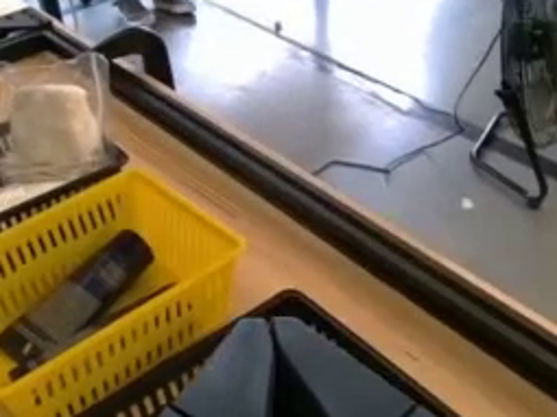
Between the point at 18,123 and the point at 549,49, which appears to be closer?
the point at 18,123

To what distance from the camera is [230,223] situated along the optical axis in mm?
485

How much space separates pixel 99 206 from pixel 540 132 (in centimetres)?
165.8

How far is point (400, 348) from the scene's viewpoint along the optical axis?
1.272ft

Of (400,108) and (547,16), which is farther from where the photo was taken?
(400,108)

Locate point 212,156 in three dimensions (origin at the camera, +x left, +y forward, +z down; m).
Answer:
(0.052, 0.545, -0.040)

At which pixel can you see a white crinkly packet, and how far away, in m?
(53,123), 0.468 m

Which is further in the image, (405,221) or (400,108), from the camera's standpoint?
(400,108)

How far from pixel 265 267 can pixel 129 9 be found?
109.38 inches

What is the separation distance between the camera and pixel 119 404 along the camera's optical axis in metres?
0.303

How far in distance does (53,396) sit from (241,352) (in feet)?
0.887

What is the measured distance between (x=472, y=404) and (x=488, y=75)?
7.202ft

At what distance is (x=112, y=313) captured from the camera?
0.387m

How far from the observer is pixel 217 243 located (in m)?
0.393

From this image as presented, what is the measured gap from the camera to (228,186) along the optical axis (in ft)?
1.700

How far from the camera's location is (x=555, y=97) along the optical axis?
1.885 metres

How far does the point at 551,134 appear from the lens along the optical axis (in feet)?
6.319

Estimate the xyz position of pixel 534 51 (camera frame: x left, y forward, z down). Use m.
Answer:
(-0.622, 1.809, -0.386)
